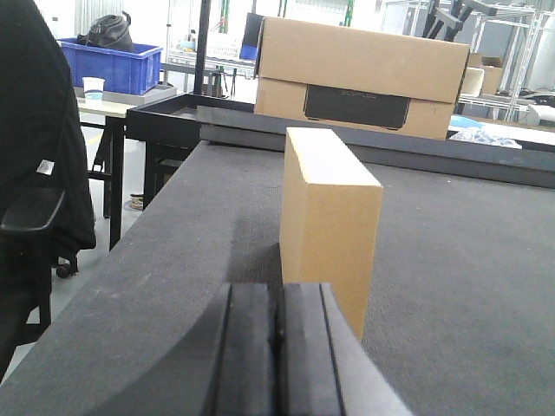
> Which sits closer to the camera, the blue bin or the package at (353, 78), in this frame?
The package.
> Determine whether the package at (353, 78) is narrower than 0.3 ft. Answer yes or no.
No.
